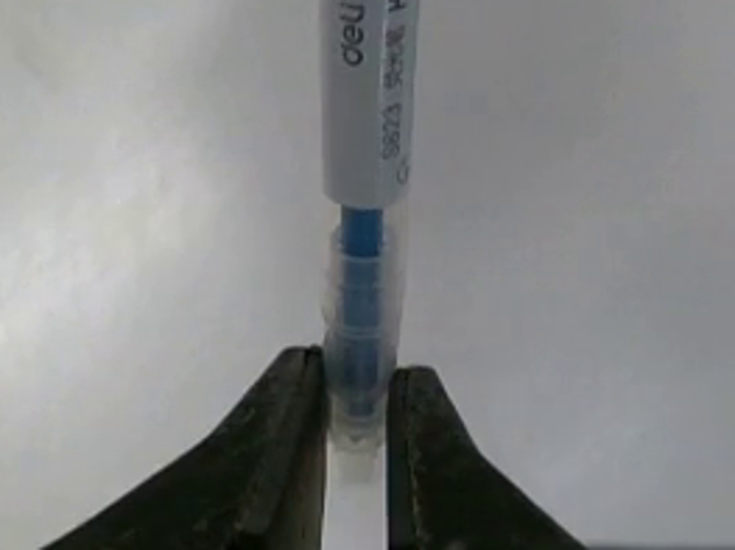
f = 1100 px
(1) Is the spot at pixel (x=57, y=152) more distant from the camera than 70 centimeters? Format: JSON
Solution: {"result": false}
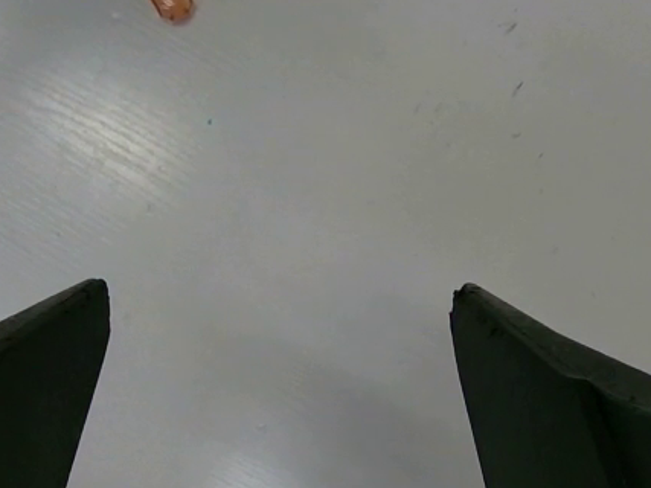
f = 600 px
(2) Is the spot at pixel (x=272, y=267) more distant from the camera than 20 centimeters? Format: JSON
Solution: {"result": true}
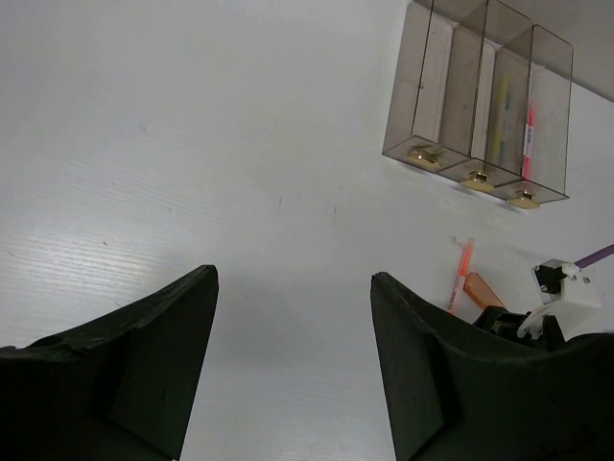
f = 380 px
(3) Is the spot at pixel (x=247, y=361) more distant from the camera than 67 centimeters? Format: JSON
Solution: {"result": false}
